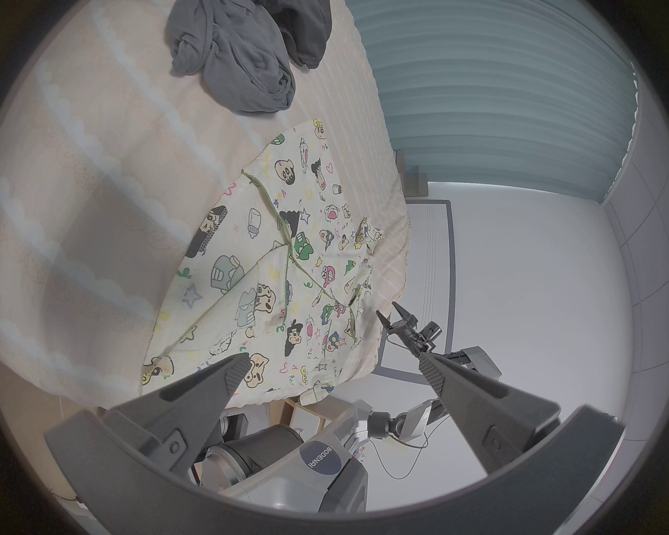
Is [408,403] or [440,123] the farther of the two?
[440,123]

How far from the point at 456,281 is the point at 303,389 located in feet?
3.939

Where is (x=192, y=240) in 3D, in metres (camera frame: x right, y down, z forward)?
(-0.137, -0.026, 0.146)

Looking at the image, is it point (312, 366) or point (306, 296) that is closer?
point (306, 296)

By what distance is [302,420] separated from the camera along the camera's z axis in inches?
30.87

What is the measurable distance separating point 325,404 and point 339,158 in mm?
1198

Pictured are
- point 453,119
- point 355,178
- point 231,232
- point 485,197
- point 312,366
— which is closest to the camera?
point 231,232

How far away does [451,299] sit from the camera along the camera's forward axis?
1059 mm

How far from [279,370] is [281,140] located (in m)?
0.357

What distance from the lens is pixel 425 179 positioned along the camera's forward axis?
1560 millimetres

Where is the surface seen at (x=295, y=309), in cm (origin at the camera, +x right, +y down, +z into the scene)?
(-6.4, 7.1, 29.7)

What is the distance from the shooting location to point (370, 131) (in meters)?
0.646

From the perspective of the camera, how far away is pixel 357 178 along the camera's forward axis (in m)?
0.525

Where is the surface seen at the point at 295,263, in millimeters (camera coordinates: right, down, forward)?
(-62, -6, 292)

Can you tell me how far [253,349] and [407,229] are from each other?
1.095 m

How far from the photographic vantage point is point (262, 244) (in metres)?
0.229

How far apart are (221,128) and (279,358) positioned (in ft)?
1.055

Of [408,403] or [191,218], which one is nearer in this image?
[191,218]

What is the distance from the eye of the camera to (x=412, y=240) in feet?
4.431

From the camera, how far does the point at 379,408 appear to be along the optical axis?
0.901m

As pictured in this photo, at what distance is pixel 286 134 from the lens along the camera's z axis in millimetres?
238

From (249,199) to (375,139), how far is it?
2.539 ft

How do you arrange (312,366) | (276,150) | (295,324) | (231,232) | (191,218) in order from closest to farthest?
1. (191,218)
2. (231,232)
3. (276,150)
4. (295,324)
5. (312,366)
